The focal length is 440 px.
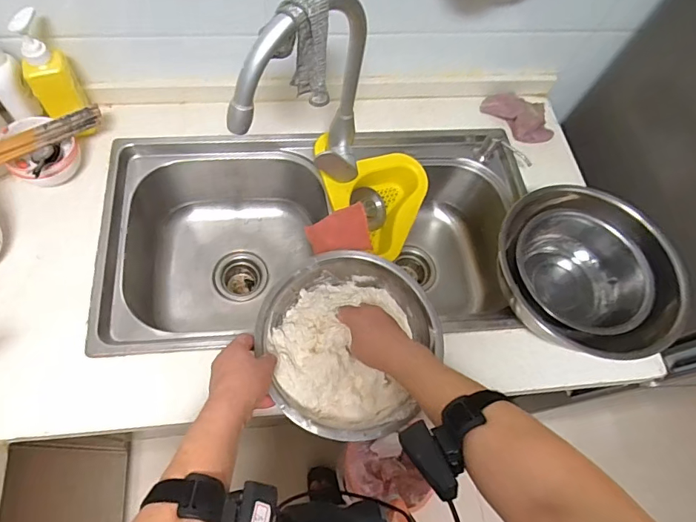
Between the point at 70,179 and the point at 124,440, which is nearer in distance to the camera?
the point at 70,179

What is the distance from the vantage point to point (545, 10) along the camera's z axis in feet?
2.76

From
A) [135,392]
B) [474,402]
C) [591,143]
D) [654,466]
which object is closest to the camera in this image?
[474,402]

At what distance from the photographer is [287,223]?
3.062 ft

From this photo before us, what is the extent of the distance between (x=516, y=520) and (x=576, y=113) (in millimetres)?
1051

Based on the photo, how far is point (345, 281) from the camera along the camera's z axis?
67.5cm

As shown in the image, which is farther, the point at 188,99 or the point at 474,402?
the point at 188,99

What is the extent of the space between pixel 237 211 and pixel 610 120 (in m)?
0.88

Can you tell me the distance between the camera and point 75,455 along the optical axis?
105.5 cm

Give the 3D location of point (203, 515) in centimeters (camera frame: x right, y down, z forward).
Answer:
(-11.5, 20.2, 33.8)

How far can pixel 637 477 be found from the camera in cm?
183.3

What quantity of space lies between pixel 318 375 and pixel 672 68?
0.93m

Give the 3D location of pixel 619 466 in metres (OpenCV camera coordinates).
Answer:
(1.078, 0.823, 1.876)

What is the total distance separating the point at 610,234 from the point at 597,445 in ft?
5.08

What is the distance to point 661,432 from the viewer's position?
1.73 metres

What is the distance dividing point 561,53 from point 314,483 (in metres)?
1.23

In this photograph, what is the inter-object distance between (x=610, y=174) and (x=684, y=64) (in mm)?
269

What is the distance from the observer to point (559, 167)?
89.9 centimetres

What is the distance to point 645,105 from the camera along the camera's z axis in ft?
3.24

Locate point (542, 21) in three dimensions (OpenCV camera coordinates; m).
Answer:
(0.362, -0.453, 0.867)

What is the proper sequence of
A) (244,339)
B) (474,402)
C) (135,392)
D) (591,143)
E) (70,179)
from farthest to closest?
(591,143) > (70,179) > (135,392) > (244,339) > (474,402)

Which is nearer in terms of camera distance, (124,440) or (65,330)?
(65,330)

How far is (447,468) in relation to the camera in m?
0.42
